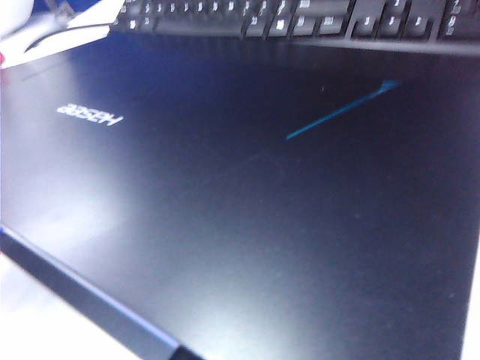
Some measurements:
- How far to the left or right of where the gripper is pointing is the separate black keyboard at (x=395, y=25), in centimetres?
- right 12.1 centimetres
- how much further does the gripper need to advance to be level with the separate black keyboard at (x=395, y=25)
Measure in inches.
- 9.0 inches
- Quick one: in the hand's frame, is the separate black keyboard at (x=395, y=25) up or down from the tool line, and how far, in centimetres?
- up 4.4 centimetres
